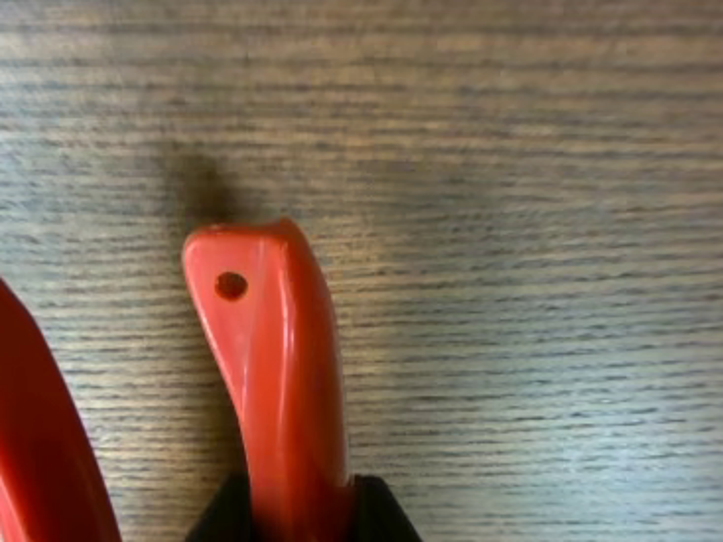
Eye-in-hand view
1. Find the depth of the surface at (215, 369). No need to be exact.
That's 11 cm.
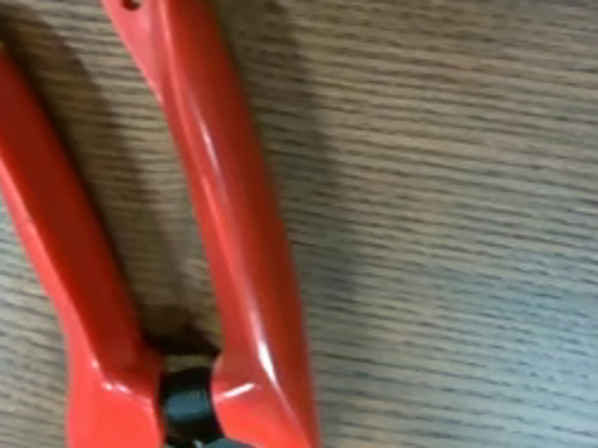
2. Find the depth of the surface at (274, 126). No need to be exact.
That's 14 cm.
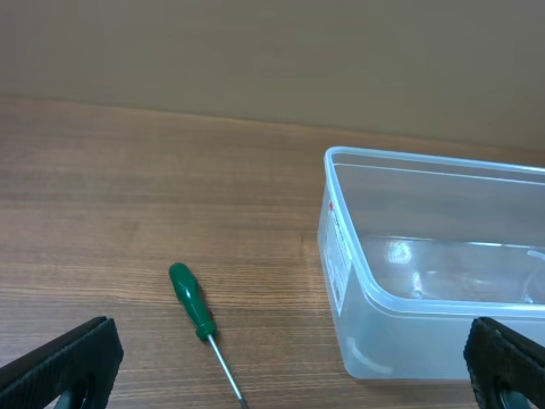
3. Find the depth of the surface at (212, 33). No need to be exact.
That's 53 cm.
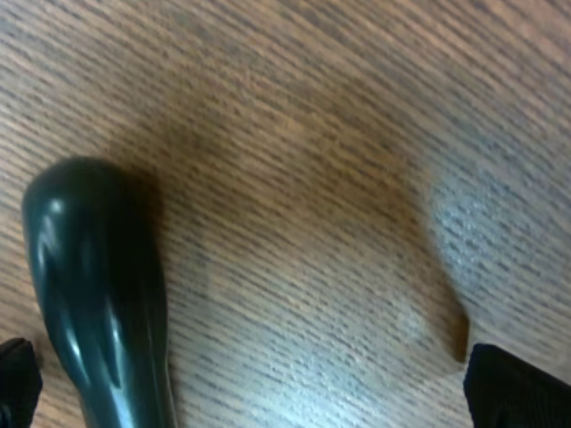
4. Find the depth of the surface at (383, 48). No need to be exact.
That's 8 cm.
